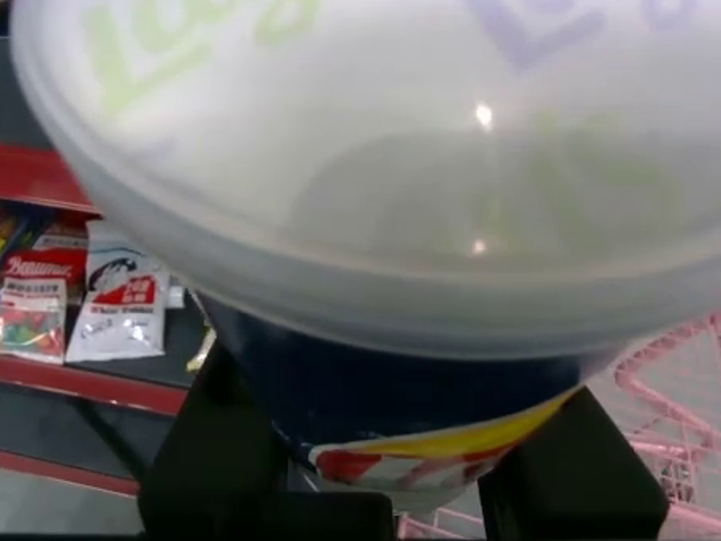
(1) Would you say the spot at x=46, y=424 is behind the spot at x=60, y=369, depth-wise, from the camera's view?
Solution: yes
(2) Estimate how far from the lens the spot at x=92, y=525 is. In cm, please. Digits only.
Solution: 98.8
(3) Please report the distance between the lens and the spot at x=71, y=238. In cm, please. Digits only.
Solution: 77.8
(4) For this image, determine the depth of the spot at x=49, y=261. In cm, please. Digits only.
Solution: 73.8
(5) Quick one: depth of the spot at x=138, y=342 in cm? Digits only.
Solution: 69.8
